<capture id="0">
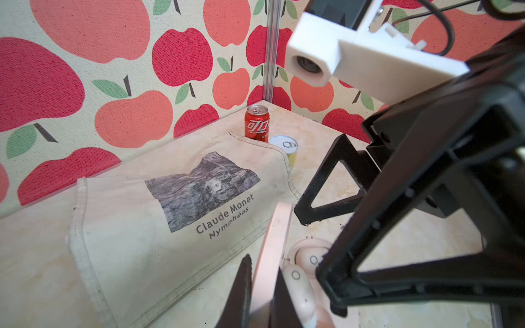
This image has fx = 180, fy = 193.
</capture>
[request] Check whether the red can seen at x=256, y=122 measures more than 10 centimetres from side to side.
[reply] nope
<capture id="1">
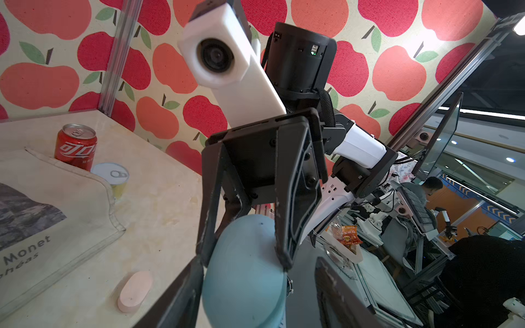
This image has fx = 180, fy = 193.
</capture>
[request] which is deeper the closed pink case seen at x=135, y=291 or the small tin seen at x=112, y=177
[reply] the small tin
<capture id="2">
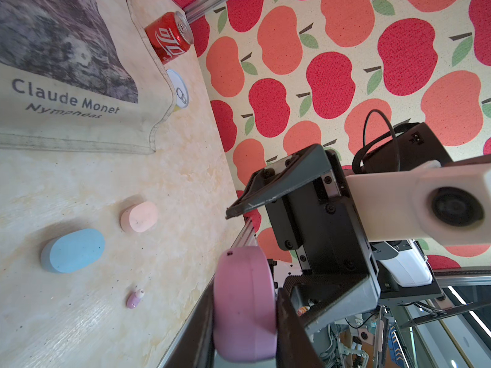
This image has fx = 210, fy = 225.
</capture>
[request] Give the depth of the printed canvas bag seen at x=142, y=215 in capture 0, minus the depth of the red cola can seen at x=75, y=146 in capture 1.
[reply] -14.7 centimetres
